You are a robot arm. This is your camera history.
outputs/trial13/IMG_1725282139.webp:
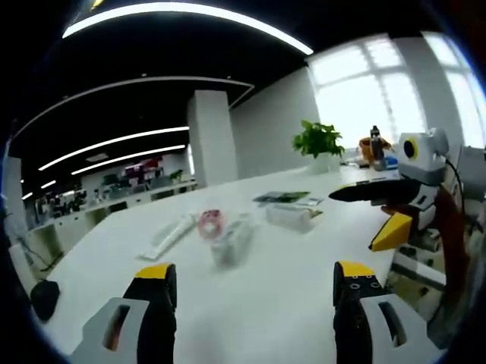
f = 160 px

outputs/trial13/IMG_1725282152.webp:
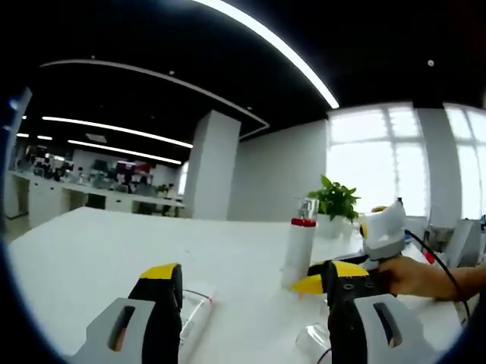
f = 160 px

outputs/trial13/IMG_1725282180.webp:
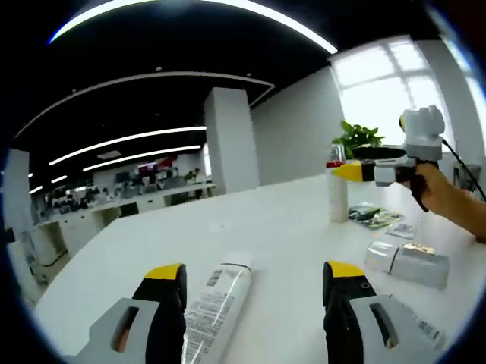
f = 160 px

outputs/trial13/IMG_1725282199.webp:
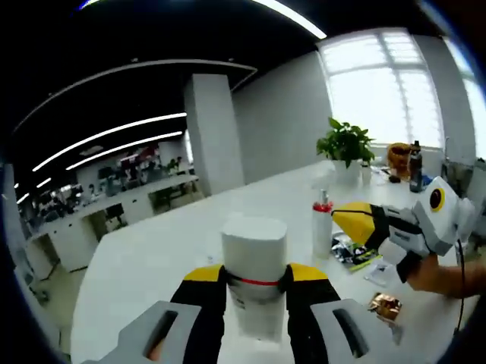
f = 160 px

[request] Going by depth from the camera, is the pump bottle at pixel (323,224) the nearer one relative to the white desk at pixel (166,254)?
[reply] yes
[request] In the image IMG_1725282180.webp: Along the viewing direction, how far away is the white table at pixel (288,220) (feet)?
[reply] ~1.3 feet
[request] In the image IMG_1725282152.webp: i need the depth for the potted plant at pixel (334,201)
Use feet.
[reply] ~2.8 feet
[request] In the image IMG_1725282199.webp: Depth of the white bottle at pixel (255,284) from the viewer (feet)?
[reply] ~0.3 feet
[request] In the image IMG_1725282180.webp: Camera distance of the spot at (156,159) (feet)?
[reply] ~14.4 feet
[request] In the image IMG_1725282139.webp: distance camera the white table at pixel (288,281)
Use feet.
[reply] ~0.5 feet
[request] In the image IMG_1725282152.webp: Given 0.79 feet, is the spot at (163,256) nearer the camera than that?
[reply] no
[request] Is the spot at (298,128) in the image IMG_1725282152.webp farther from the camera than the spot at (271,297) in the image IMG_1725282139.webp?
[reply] yes
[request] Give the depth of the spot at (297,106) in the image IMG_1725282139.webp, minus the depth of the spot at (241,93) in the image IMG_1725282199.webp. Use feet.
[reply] -2.8 feet
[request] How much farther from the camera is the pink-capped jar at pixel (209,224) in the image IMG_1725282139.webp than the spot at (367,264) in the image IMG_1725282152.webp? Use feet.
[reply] 0.3 feet
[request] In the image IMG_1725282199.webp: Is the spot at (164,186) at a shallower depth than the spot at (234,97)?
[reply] yes
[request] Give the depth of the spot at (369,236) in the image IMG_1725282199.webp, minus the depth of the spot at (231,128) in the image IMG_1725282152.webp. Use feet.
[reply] -9.7 feet
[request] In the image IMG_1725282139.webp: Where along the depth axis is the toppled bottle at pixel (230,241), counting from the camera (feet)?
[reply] ~0.6 feet
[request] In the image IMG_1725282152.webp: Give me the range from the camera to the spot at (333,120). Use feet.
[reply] ~7.8 feet
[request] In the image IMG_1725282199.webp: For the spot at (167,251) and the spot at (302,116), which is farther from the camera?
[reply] the spot at (302,116)
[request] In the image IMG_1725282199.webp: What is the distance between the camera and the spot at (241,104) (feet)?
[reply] ~11.5 feet
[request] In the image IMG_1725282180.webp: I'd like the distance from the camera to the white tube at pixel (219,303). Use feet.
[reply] ~0.4 feet
